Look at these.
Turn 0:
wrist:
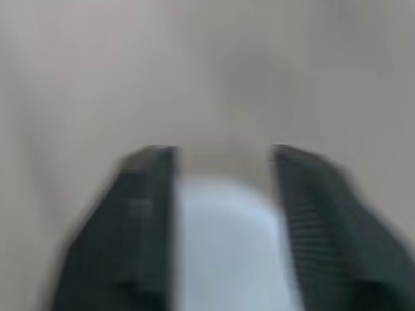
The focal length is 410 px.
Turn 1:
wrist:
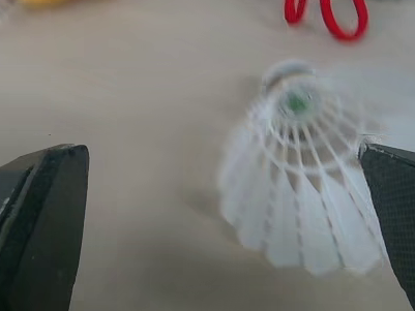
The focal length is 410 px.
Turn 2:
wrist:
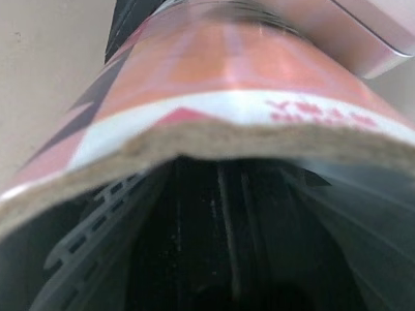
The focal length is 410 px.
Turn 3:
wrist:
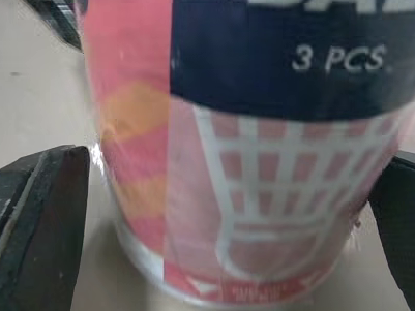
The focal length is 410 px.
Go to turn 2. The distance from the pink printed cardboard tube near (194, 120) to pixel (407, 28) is 4 centimetres.
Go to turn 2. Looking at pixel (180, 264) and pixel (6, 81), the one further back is pixel (6, 81).
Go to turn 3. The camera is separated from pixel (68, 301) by 8 centimetres.
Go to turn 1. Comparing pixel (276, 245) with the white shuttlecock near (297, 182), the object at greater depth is the white shuttlecock near (297, 182).
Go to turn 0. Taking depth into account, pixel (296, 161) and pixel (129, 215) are 4 centimetres apart.
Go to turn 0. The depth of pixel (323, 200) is 7 centimetres.
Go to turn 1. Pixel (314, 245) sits 14 centimetres from the camera.
